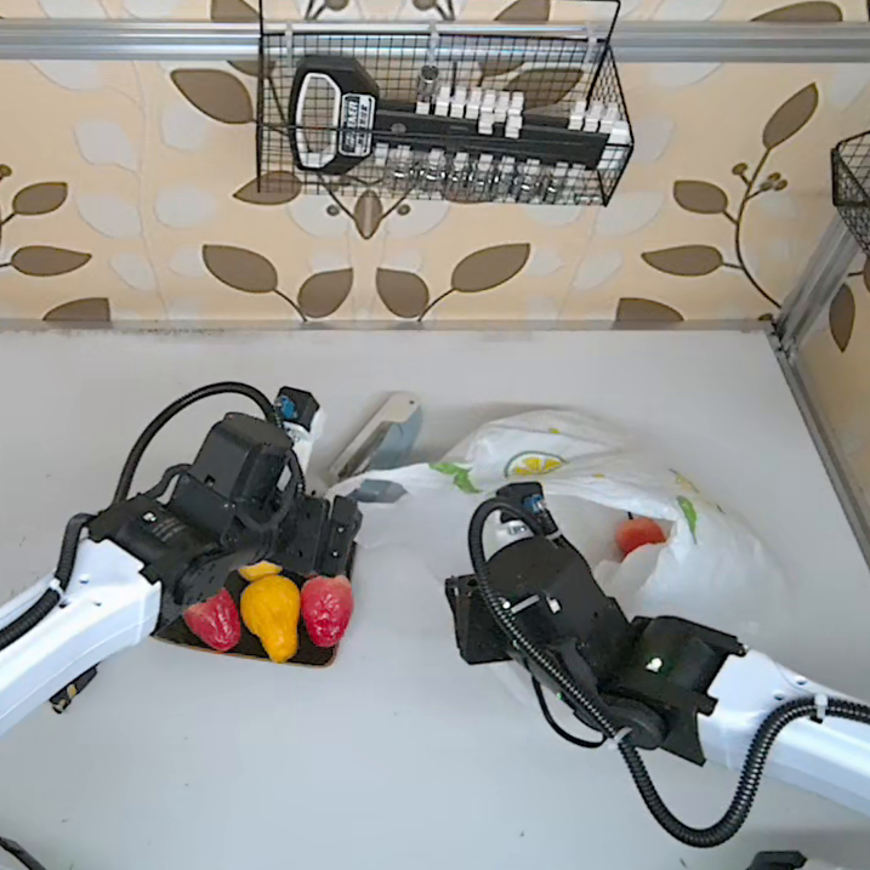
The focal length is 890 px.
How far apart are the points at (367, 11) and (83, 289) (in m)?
0.532
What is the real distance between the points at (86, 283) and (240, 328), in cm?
21.6
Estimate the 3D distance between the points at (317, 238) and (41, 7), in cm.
41.3
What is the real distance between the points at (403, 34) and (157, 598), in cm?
65.0
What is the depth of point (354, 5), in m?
0.923
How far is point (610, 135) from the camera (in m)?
0.842
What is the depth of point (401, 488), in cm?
86.4
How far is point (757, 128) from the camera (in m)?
1.033
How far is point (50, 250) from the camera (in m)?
1.178
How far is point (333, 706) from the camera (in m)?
0.909
